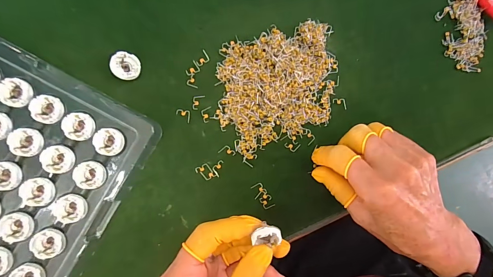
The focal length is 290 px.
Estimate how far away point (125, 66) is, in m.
0.25
